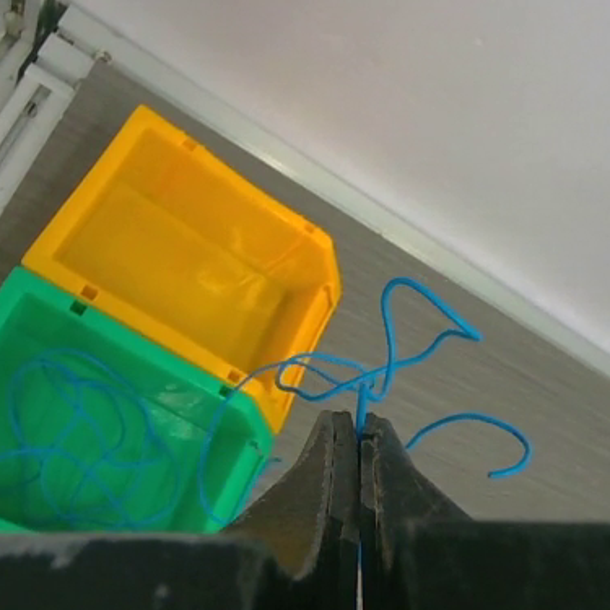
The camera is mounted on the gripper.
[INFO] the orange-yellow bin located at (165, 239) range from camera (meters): 0.438
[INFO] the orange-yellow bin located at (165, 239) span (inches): 7.1
